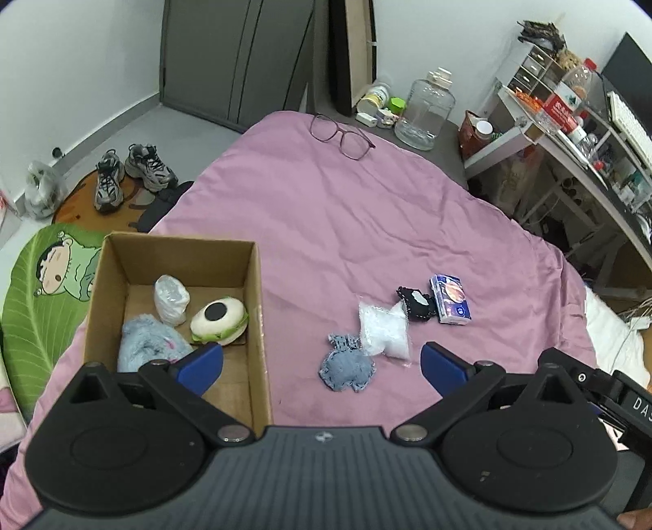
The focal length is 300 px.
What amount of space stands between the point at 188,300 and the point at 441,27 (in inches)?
41.99

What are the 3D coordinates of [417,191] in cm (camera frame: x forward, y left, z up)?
(55.6, -18.3, 15.5)

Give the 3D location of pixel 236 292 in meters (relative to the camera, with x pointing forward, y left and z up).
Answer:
(0.345, 0.101, -0.024)

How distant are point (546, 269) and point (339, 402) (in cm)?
56.0

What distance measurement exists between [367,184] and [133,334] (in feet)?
1.416

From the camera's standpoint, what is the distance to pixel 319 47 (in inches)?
22.43

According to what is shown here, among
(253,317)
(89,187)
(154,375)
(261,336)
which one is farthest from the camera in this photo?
(89,187)

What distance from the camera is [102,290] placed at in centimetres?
22.4

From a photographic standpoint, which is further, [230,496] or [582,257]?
[582,257]

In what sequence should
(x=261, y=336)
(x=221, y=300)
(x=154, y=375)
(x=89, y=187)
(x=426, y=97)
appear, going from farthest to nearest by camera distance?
(x=89, y=187)
(x=426, y=97)
(x=221, y=300)
(x=261, y=336)
(x=154, y=375)

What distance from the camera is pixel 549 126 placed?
46.6 cm

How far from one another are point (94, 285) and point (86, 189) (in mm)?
1013

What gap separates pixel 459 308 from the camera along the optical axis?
0.401 meters

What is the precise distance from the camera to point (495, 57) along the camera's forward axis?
27.51 inches

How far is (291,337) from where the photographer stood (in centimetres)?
34.4

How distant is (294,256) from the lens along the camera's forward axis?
15.88 inches

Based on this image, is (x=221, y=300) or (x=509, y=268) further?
(x=509, y=268)

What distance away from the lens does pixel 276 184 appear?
0.460 metres

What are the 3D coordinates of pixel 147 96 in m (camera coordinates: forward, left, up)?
(1.143, 0.875, 0.876)

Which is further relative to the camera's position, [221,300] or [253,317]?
[221,300]

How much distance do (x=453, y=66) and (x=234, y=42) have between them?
2.796 ft

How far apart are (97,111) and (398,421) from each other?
1.469 meters

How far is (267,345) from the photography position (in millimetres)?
332
